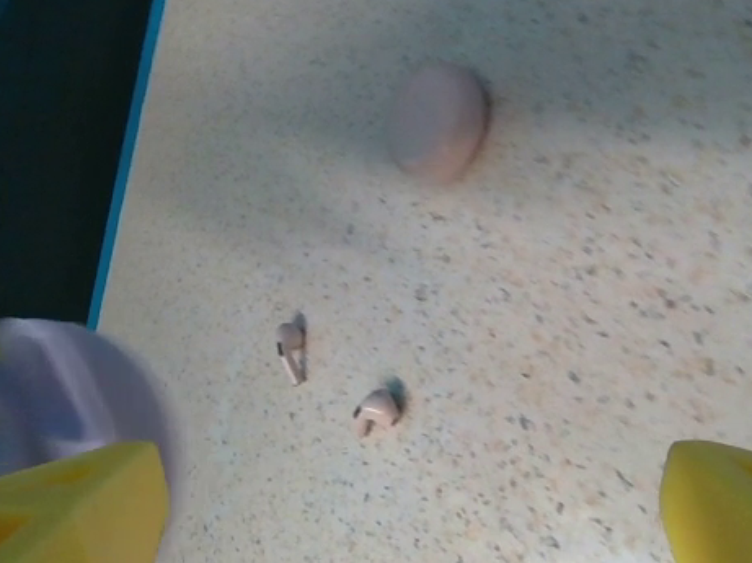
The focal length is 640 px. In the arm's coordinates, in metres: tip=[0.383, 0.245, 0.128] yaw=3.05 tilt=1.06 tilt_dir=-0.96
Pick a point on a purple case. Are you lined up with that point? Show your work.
Purple case: pixel (22, 395)
Spot straight below the gripper: (744, 443)
Error right in the image ≈ -0.039 m
Error up in the image ≈ 0.010 m
Image right, in the arm's axes = (cos(yaw), sin(yaw)) = (cos(3.05), sin(3.05)) = (-0.996, 0.091)
Image up, in the arm's axes = (-sin(yaw), cos(yaw)) = (-0.091, -0.996)
Move = error right × image right + error up × image up = -0.039 × (-0.996, 0.091) + 0.010 × (-0.091, -0.996) = (0.038, -0.014) m
Target = tip + move = (0.383, 0.245) + (0.038, -0.014) = (0.421, 0.231) m
Length of the move = √(0.038² + (-0.014)²) = 0.040 m
Lined up (within 0.02 m)? 0.040 ≥ 0.02, so no
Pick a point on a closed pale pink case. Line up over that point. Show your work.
Closed pale pink case: pixel (442, 119)
Spot straight below the gripper: (744, 443)
Error right in the image ≈ -0.087 m
Error up in the image ≈ 0.118 m
Image right, in the arm's axes = (cos(yaw), sin(yaw)) = (cos(3.05), sin(3.05)) = (-0.996, 0.091)
Image up, in the arm's axes = (-sin(yaw), cos(yaw)) = (-0.091, -0.996)
Move = error right × image right + error up × image up = -0.087 × (-0.996, 0.091) + 0.118 × (-0.091, -0.996) = (0.076, -0.125) m
Target = tip + move = (0.383, 0.245) + (0.076, -0.125) = (0.459, 0.120) m
Length of the move = √(0.076² + (-0.125)²) = 0.146 m
Lined up before moving (within 0.02 m)? 0.146 ≥ 0.02, so no
